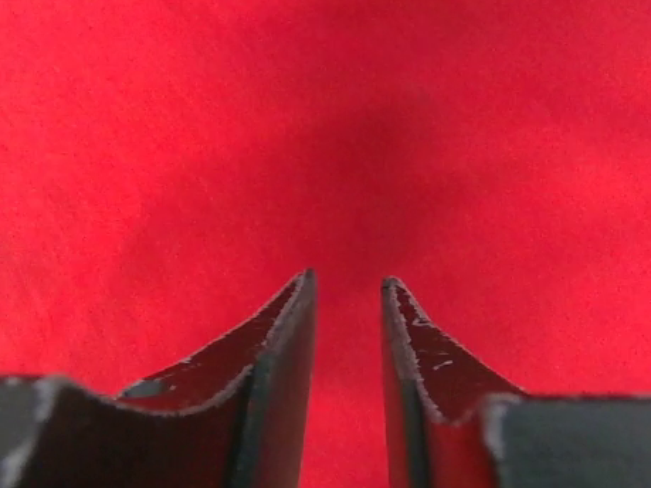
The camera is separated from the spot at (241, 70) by 16.1 cm.
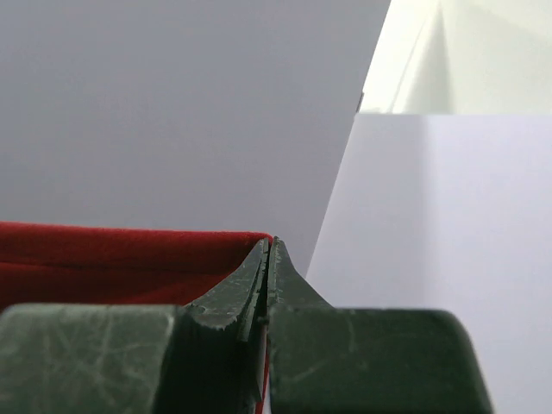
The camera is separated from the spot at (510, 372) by 43.6 cm.
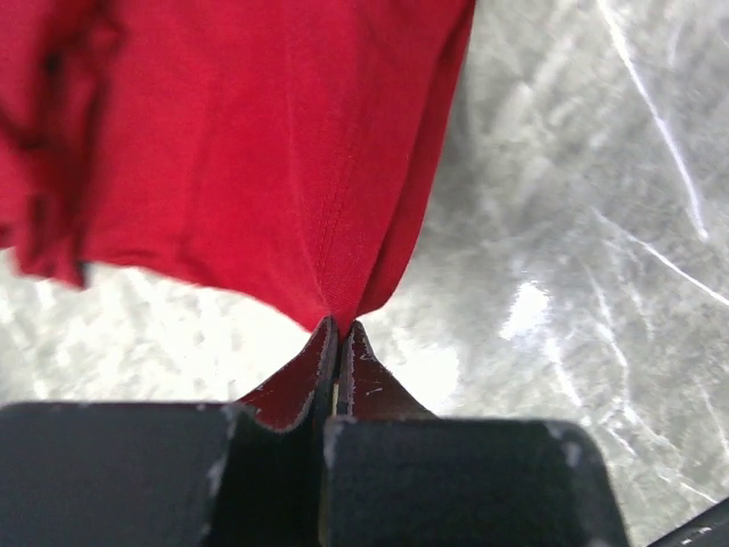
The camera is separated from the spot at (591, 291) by 21.4 cm.
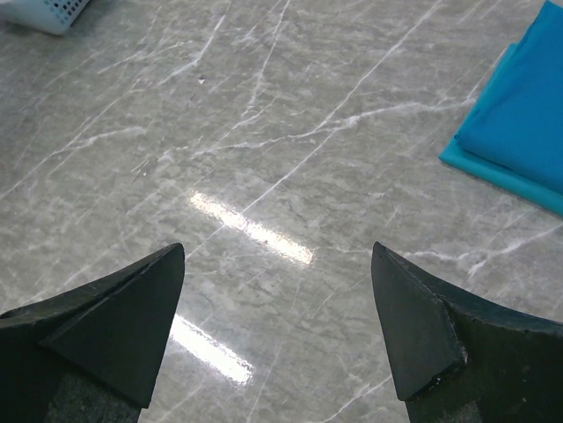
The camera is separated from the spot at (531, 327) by 6.3 cm.
